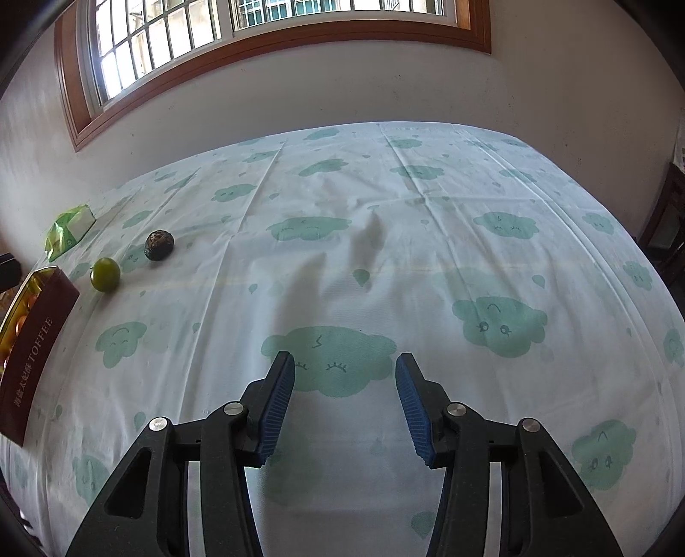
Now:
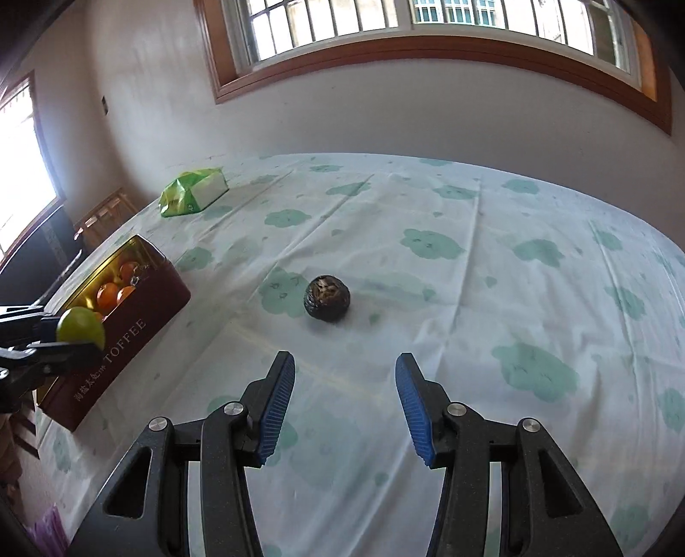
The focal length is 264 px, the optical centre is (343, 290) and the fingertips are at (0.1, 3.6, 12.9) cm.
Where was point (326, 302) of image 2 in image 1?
[156, 244]
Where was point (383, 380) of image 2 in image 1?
[195, 272]
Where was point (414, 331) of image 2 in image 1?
[213, 239]
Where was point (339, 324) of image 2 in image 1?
[168, 257]
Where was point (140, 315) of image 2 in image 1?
[46, 315]
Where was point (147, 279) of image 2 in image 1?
[46, 286]
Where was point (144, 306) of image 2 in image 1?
[47, 305]
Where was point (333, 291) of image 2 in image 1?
[160, 236]
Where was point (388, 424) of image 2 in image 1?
[198, 294]
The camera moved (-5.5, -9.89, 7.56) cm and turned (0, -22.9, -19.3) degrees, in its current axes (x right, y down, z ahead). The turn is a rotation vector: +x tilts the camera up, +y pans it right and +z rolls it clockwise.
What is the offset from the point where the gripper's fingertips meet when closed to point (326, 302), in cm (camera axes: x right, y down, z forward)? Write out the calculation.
Match in image 1: (156, 244)
Lens distortion: too large to triangulate
Estimated depth ~ 19.1 cm
Right of the camera = (x - centre x) * depth / focal length = (326 - 343) * 19.1 / 264 = -1.2 cm
Down from the camera = (y - centre y) * depth / focal length = (302 - 290) * 19.1 / 264 = 0.9 cm
From the fingertips = (right, down, depth) - fingertips = (-1.2, 0.9, 19.1) - (0.1, 3.6, 12.9) = (-1.3, -2.7, 6.2) cm
Between the fingers? no
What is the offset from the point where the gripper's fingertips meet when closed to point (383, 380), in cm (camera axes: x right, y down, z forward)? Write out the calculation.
Match in image 1: (195, 272)
Lens distortion: too large to triangulate
Estimated depth ~ 15.7 cm
Right of the camera ~ 2.5 cm
Down from the camera ~ 5.7 cm
From the fingertips = (right, down, depth) - fingertips = (2.5, 5.7, 15.7) - (0.1, 3.6, 12.9) = (2.4, 2.1, 2.8) cm
Between the fingers? no
